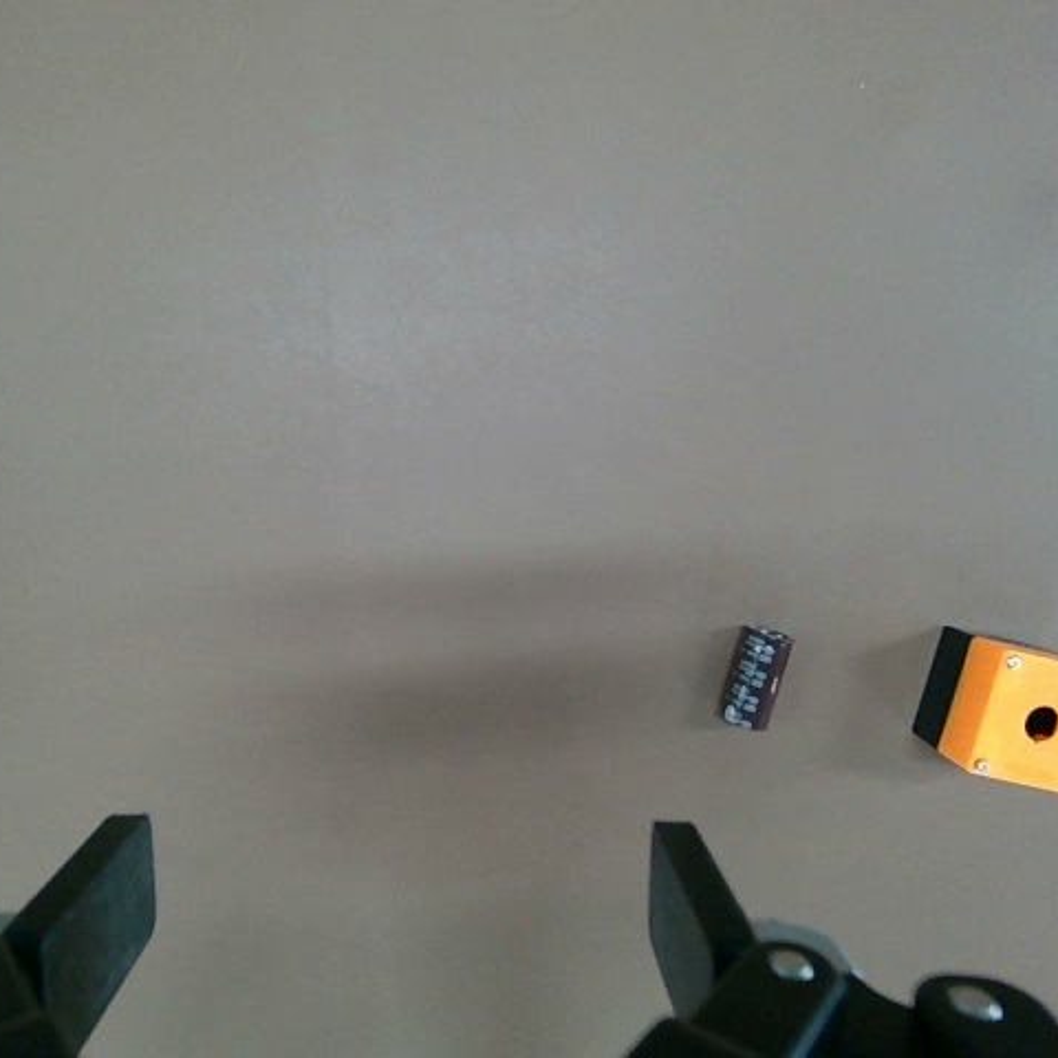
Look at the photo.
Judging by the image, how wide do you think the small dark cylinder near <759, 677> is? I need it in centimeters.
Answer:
3.3
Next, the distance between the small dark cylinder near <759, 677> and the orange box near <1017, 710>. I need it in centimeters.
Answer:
14.7
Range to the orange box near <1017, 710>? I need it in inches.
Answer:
19.6
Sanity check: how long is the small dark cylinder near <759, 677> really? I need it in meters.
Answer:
0.064
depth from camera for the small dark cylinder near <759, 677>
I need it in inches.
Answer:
20.9
